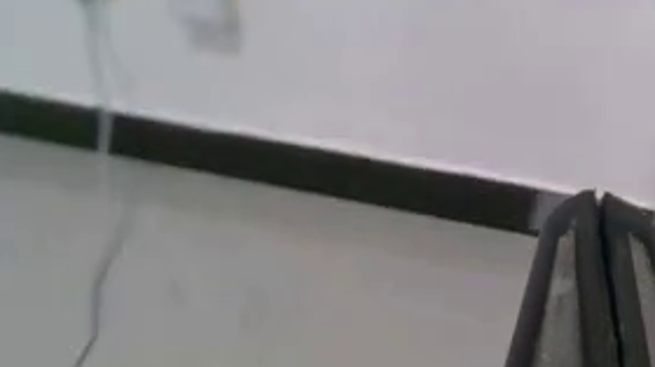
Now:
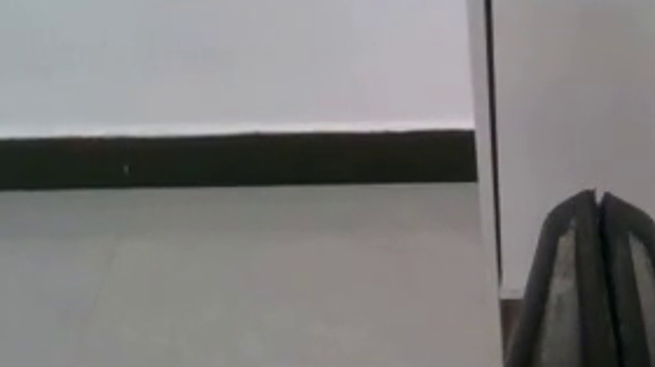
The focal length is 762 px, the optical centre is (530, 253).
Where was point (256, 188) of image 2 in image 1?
[458, 220]
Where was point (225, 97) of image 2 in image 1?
[460, 141]
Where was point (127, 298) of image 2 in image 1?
[346, 279]
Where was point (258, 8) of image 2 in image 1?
[510, 77]
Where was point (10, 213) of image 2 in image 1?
[266, 199]
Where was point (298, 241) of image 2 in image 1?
[486, 266]
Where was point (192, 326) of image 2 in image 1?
[394, 310]
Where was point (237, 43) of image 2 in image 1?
[485, 101]
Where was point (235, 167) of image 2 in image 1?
[448, 199]
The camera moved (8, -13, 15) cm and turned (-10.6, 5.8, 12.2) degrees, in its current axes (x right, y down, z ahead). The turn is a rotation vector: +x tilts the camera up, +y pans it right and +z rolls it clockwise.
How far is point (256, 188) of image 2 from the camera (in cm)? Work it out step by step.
In image 1: (458, 220)
Lens distortion: small
With the camera's turn undone = (458, 220) rotated by (10.6, -5.8, -12.2) degrees = (356, 101)
Disparity in x = 356 - 256 = 100 px
Pixels from centre = 356 - 530 = -174 px
Depth = (focal length * move right - pixels from centre * move ahead) / disparity = (762 * 8 - (-174) * 15) / 100 = (6096 - (-2610)) / 100 = 8706 / 100 = 87.1 cm
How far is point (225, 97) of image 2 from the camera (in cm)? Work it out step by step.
In image 1: (460, 141)
Lens distortion: small
With the camera's turn undone = (460, 141) rotated by (10.6, -5.8, -12.2) degrees = (337, 16)
Disparity in x = 337 - 225 = 112 px
Pixels from centre = 337 - 530 = -193 px
Depth = (focal length * move right - pixels from centre * move ahead) / disparity = (762 * 8 - (-193) * 15) / 112 = (6096 - (-2895)) / 112 = 8991 / 112 = 80.3 cm
